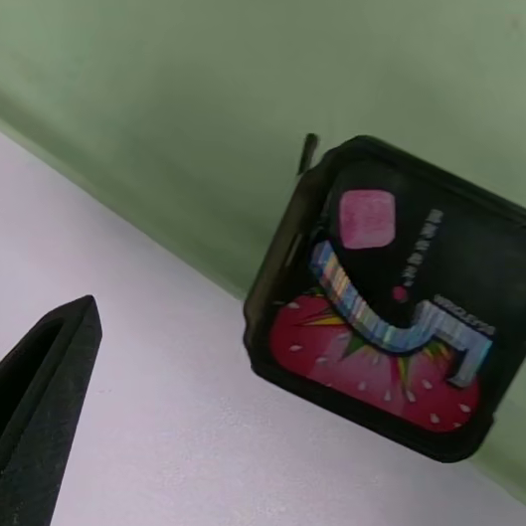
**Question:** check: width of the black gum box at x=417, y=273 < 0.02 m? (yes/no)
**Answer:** No

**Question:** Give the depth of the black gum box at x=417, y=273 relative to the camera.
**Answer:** ~9.8 cm

